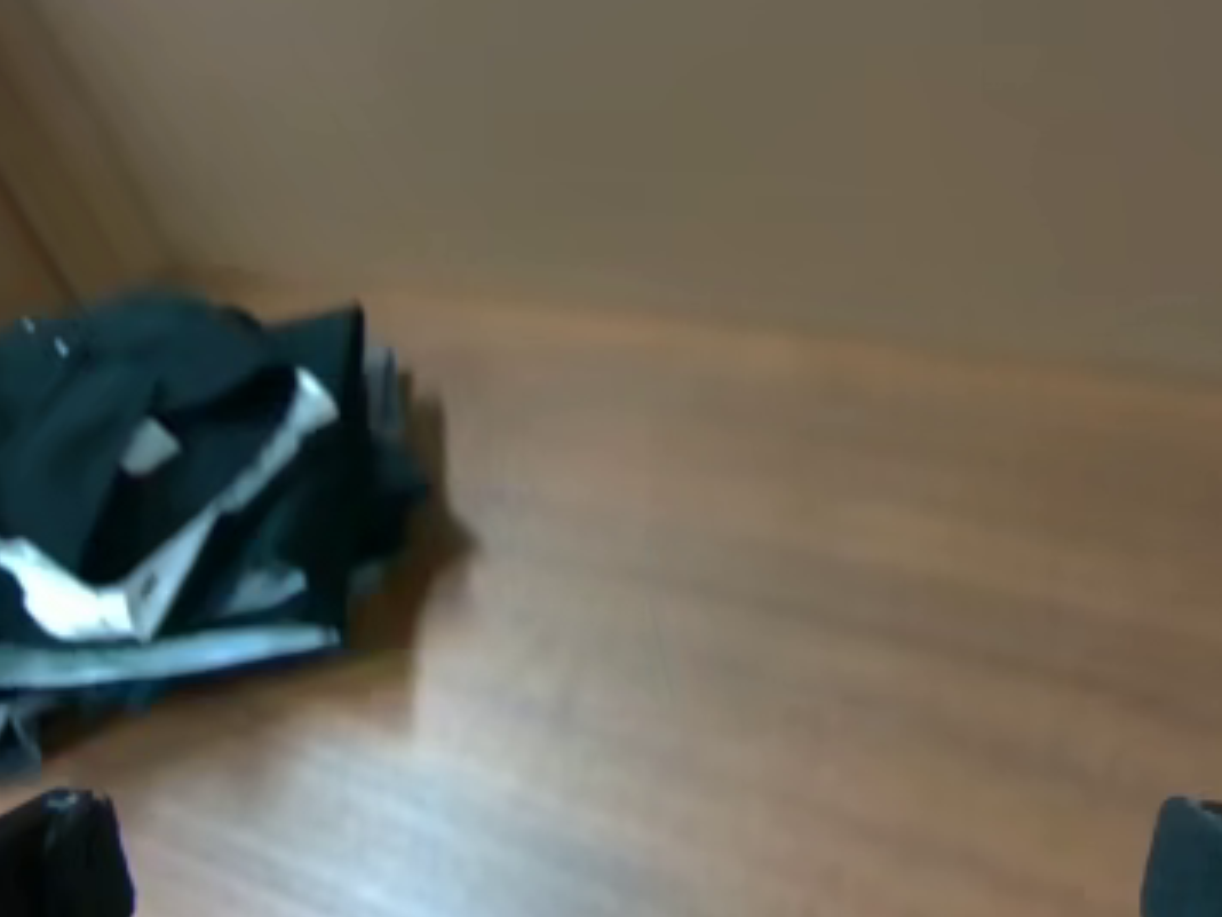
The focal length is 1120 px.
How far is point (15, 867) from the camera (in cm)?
8.0
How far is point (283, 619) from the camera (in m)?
0.604
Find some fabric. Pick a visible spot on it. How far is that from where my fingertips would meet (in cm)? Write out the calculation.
Where the fingertips would meet: pixel (632, 848), depth ≈ 9.5 cm
Fabric: pixel (152, 444), depth ≈ 60.5 cm
Ahead = object depth - fingertip depth = 60.5 - 9.5 = 51.0 cm
Right of the fingertips ≈ -26.2 cm
Down from the fingertips ≈ -3.2 cm
Distance = √(ahead² + right² + down²) = √(51.0² + (-26.2)² + (-3.2)²) = 57.4 cm
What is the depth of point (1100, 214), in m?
0.594
